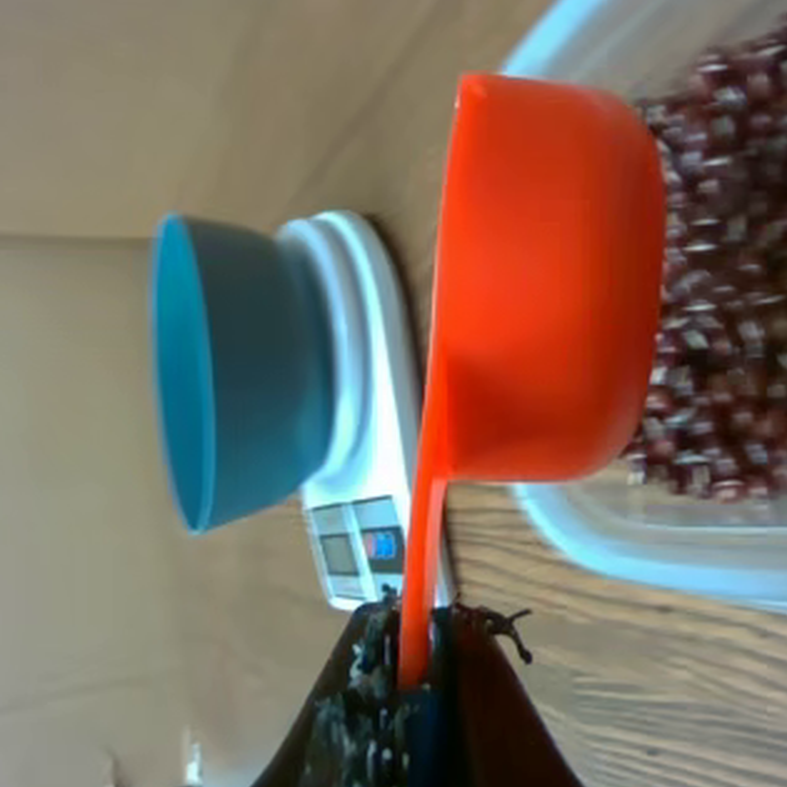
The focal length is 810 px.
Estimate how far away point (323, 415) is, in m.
0.395
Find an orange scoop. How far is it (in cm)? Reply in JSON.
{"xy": [550, 233], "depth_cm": 10.0}
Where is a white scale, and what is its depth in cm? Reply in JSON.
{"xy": [361, 483], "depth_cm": 42.0}
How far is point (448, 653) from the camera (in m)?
0.079
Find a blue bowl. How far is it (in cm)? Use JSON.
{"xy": [238, 313], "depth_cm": 36.3}
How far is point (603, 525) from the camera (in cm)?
17.2
